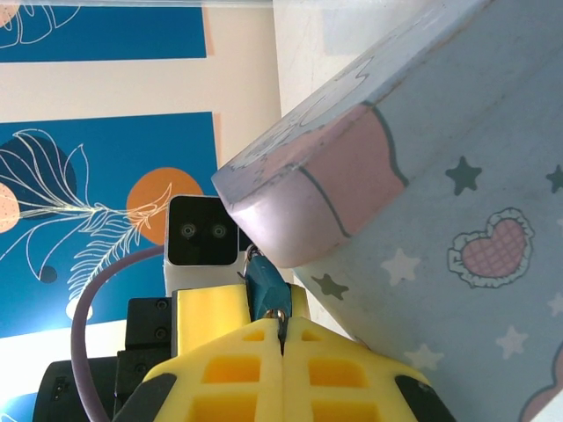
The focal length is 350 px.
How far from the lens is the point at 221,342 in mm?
75

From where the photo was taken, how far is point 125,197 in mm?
692

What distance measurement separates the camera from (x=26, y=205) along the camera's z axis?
65.8 centimetres

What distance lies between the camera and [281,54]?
1.990ft

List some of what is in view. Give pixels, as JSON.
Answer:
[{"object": "key", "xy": [280, 318]}]

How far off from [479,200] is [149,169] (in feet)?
2.31

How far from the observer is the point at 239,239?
21.3cm

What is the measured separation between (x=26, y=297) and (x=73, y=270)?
10.0 centimetres

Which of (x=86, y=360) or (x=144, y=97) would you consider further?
(x=144, y=97)

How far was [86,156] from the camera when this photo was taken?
671 millimetres

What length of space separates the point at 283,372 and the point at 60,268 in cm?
75.9

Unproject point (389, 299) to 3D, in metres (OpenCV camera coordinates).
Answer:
(0.021, 0.017, 0.067)

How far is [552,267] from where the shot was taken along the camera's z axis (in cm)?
7.1

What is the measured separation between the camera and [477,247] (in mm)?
68

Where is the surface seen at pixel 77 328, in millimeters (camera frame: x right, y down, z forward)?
(-112, 65, 191)

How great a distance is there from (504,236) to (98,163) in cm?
73.5

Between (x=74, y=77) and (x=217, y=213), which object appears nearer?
(x=217, y=213)

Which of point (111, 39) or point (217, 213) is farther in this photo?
point (111, 39)
